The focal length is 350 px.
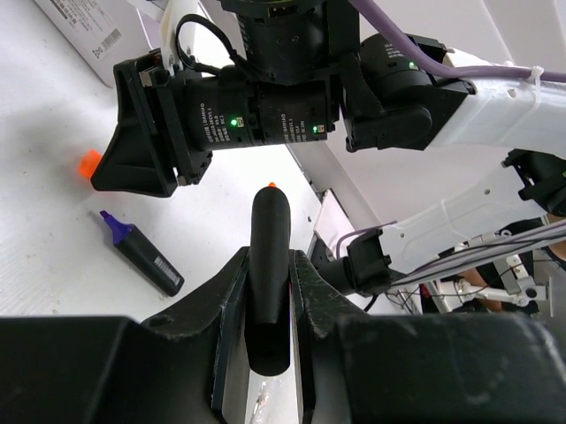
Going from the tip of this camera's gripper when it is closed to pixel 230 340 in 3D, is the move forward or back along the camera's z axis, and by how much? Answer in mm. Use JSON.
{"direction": "back", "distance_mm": 74}

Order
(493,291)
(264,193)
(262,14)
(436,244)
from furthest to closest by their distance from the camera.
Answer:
(493,291) → (436,244) → (262,14) → (264,193)

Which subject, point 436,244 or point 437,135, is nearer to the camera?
point 437,135

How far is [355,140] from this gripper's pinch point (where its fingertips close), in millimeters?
128

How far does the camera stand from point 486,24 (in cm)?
68.9

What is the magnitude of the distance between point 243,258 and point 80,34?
1.102 ft

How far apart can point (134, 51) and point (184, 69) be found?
118 mm

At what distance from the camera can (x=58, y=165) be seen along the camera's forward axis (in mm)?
283

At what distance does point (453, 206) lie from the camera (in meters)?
0.43

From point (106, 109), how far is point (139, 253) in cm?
15.7

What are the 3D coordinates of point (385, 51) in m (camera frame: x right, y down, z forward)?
(0.070, -0.116, 0.242)

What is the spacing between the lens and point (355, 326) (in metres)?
0.03

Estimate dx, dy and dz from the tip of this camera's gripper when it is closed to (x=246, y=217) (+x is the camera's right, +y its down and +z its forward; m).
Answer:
(-0.050, -0.015, 0.342)

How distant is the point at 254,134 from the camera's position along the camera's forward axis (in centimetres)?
25.5

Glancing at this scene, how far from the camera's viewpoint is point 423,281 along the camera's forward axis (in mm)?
826

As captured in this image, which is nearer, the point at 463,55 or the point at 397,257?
the point at 463,55

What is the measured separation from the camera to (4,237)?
0.23 m

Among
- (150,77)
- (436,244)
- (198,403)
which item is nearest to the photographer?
(198,403)

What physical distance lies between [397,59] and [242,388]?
0.746 ft

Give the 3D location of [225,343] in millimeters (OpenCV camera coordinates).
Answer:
(-12, 26, 71)

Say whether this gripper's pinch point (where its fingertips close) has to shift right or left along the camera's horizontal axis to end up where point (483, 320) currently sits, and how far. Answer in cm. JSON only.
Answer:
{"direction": "right", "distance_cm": 2.6}

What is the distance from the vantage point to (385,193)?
0.84 metres

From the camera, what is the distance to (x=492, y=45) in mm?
705

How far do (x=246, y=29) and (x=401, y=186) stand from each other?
0.70 metres

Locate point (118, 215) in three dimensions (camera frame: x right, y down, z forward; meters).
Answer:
(-0.152, -0.001, 0.313)

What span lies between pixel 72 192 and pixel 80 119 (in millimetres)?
78

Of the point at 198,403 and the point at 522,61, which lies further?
the point at 522,61
